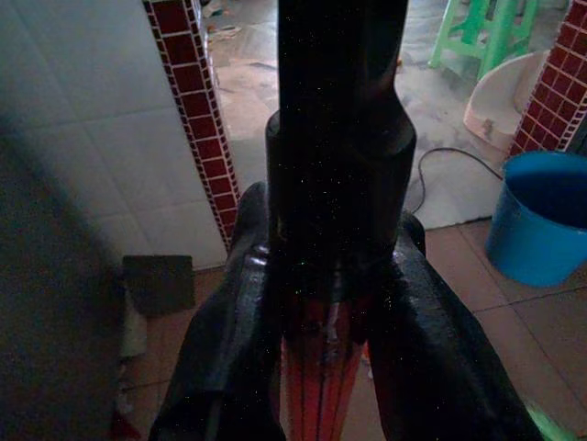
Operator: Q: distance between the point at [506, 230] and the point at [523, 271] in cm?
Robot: Around 12.3 centimeters.
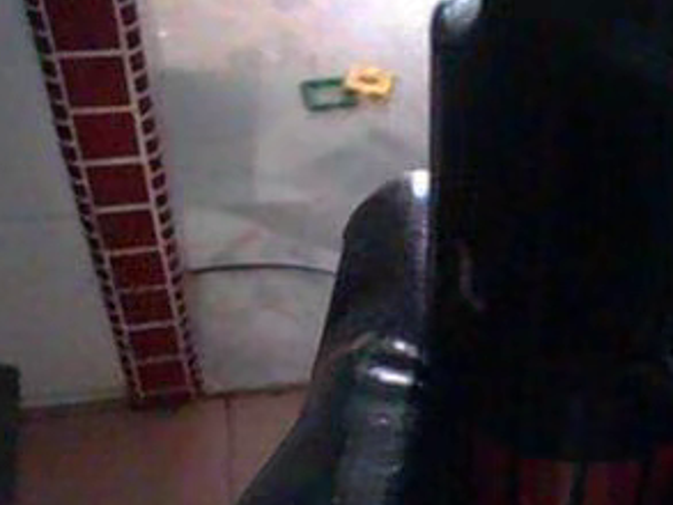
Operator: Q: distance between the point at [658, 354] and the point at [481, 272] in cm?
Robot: Around 1.3 centimeters.
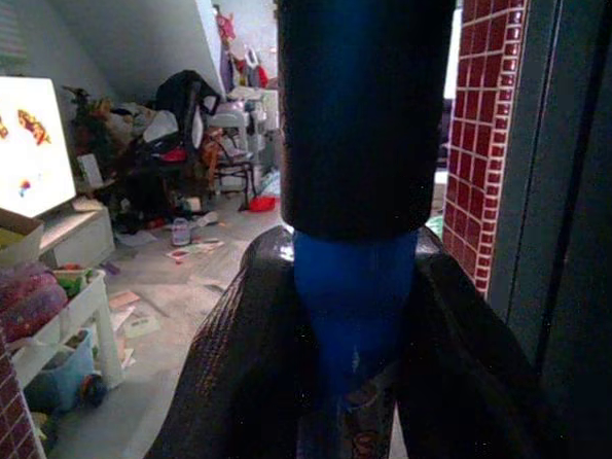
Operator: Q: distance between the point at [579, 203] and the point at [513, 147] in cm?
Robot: Around 13.7 centimeters.
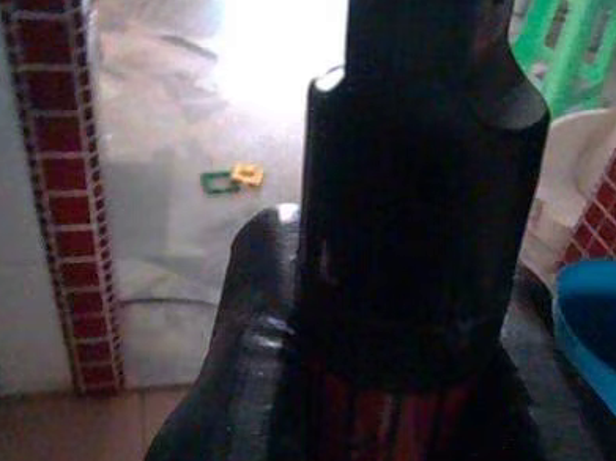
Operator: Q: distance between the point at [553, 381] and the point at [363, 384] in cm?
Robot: Around 2.2 centimeters.
